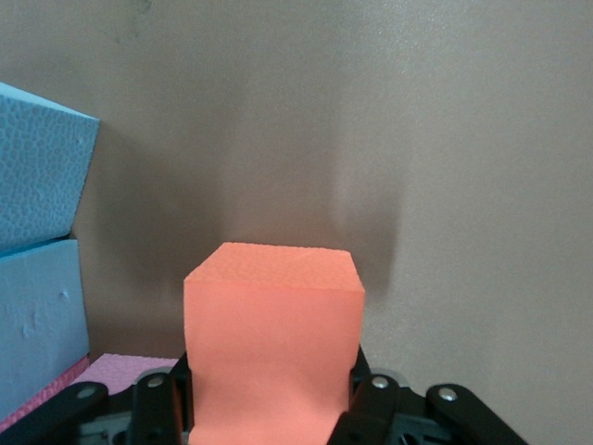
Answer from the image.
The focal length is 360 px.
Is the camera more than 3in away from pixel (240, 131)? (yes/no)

Yes

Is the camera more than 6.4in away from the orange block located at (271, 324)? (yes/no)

No

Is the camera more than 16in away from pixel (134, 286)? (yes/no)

No

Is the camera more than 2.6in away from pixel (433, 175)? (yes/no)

Yes

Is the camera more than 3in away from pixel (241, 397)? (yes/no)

Yes

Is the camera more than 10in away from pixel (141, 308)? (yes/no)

No

